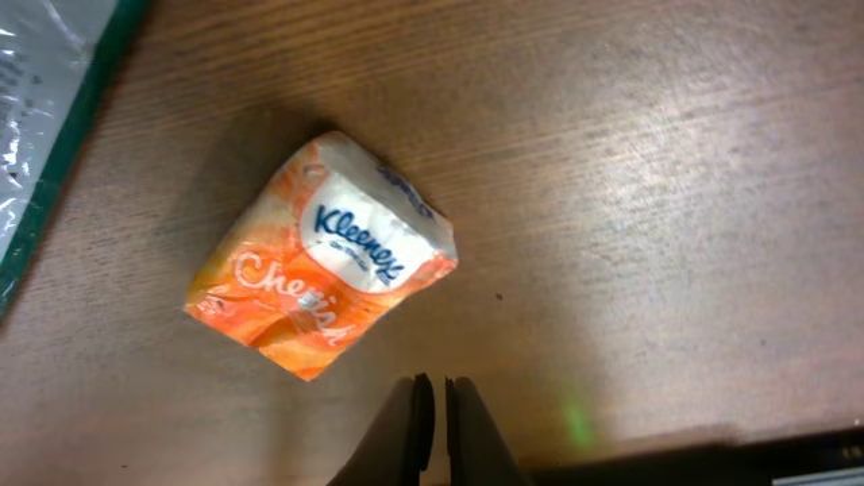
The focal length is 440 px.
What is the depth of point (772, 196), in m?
0.150
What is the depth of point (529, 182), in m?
0.141
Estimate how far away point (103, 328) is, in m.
0.174
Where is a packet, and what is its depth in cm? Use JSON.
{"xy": [338, 245], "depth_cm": 11.9}
